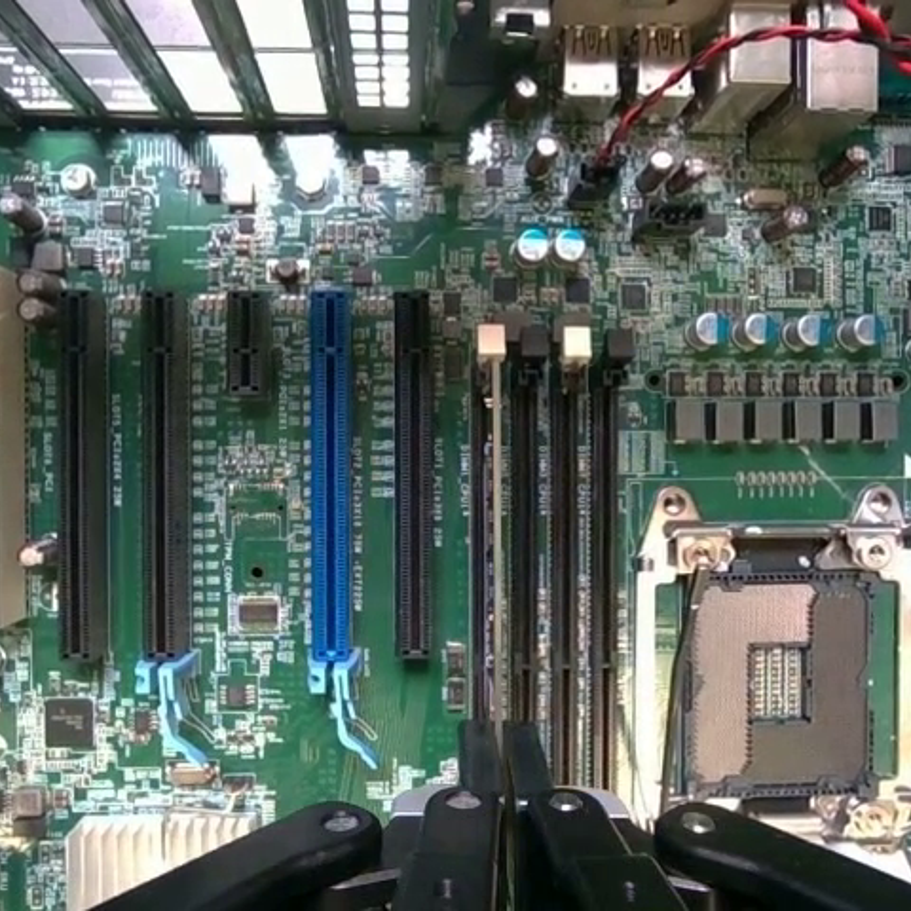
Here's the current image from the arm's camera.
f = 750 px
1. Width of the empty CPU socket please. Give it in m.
0.047 m
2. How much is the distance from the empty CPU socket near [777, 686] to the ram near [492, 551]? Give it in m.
0.084 m
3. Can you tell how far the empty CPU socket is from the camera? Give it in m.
0.195 m
